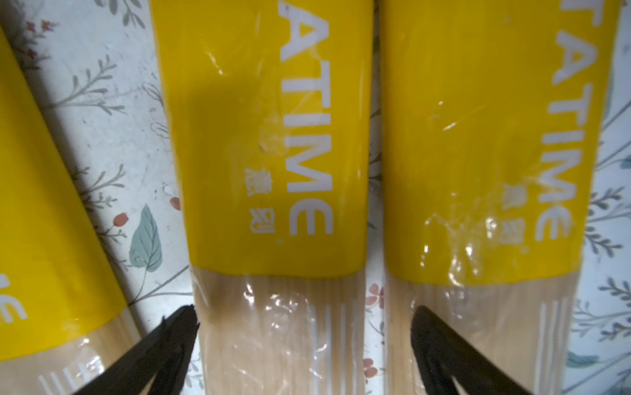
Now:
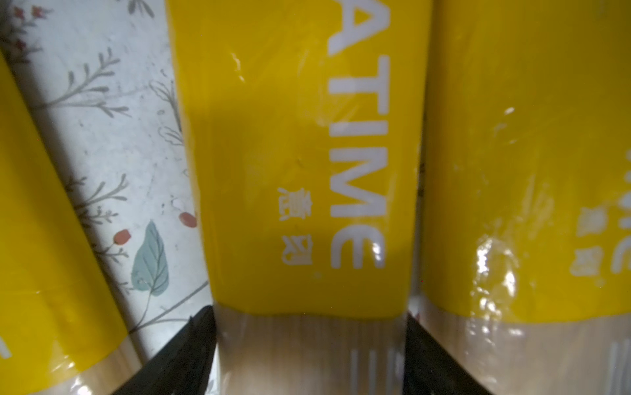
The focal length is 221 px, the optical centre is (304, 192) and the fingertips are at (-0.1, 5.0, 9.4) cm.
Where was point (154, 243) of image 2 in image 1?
[148, 224]
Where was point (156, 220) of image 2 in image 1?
[150, 204]
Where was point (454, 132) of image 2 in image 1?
[399, 122]
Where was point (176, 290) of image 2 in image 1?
[169, 266]
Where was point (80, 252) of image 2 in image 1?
[84, 231]
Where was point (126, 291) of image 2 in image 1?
[125, 267]
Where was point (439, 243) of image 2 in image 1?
[392, 219]
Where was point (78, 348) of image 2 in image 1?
[83, 313]
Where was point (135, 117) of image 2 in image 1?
[130, 114]
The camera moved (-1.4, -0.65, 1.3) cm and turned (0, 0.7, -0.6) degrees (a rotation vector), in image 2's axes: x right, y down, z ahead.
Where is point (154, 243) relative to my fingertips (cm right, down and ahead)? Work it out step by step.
Match in image 1: (148, 224)
Lens distortion: small
Without the rotation = (148, 224) rotated by (0, -0.7, 0.6) degrees = (144, 223)
Disparity in y = 223 − 243 = -20 px
Pixels from centre = 223 − 192 = 31 px
Depth = (focal length × move down − pixels from centre × move ahead) / disparity = (221 × (-0.65) − 31 × 1.3) / (-20) = (-143.65 − 40.3) / (-20) = -183.95 / (-20) = 9.2 cm
Right of the camera = (x − centre x) × depth / focal length = (154 − 304) × 9.2 / 221 = -6.2 cm
Down from the camera = (y − centre y) × depth / focal length = (243 − 192) × 9.2 / 221 = 2.1 cm
From the fingertips = (right, down, depth) − fingertips = (-6.2, 2.1, 9.2) − (-0.1, 5.0, 9.4) = (-6.1, -2.9, -0.2) cm
Would the fingertips close on that exact spot? no
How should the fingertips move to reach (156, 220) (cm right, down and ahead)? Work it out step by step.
Match in image 1: (150, 204)
Lens distortion: small, but non-square pixels can throw off triangulation
Depth by eye ≈ 9.6 cm
Right of the camera = (x − centre x) × depth / focal length = (156 − 304) × 9.6 / 221 = -6.4 cm
Down from the camera = (y − centre y) × depth / focal length = (220 − 192) × 9.6 / 221 = 1.2 cm
From the fingertips = (right, down, depth) − fingertips = (-6.4, 1.2, 9.6) − (-0.1, 5.0, 9.4) = (-6.3, -3.8, 0.2) cm
Would the fingertips close on that exact spot? no
